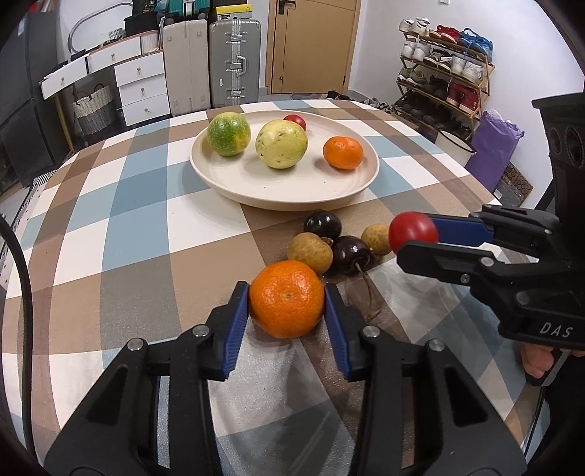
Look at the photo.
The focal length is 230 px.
Depth of the pale yellow fruit at (281, 144) from the viewer?
(a) 32.3cm
(b) 52.4cm
(c) 85.1cm
(d) 19.9cm
d
hey which is further back, the shoe rack at (438, 76) or the smaller orange at (343, 153)
(a) the shoe rack
(b) the smaller orange
a
Checking: how far is the wooden door at (311, 48) from my camera right now?
(a) 166.4cm
(b) 307.2cm
a
camera to the green-and-yellow fruit at (229, 133) distance pls
(a) 20.0cm
(b) 160.4cm
(c) 40.1cm
(d) 80.2cm
a
how far away is the point at (198, 265) from the green-and-yellow fruit at (229, 133)
(a) 7.4cm
(b) 13.1cm
b
What's the z-distance of the bench at (121, 234) from the camera?
(a) 15.5cm
(b) 47.0cm
(c) 27.0cm
a
Tell me how far into the scene the point at (187, 225) sits, measured from the camera.
(a) 16.8cm
(b) 4.3cm
(c) 8.5cm
a
How much is the distance from the smaller orange at (343, 153) to the pale yellow fruit at (281, 144)?
(a) 11.2cm
(b) 6.1cm
b
